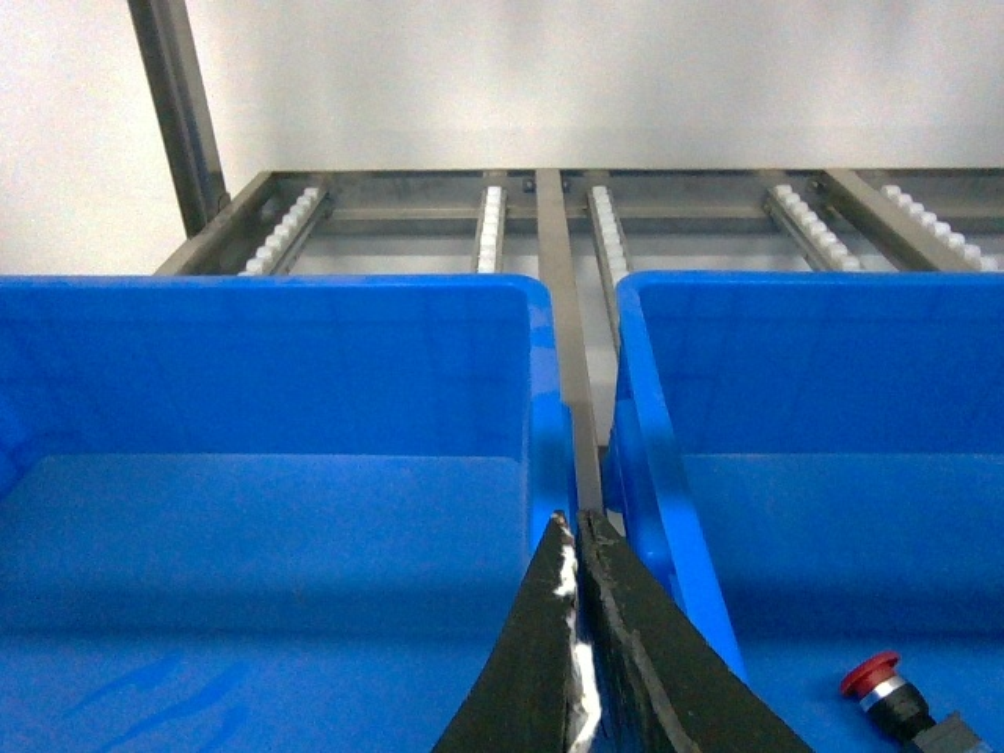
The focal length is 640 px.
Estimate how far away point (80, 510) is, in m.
0.458
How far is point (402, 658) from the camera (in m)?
0.373
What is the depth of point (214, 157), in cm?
85.9
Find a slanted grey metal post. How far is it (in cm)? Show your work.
Pixel: (176, 109)
Opposite edges: (158, 120), (207, 107)
Span in the image = √((207 - 158)² + (120 - 107)²) = 51 px
Physical span ≈ 6.5 cm
Distance = focal length × physical span / span in the image = 640 × 6.5 / 51 = 81.6 cm
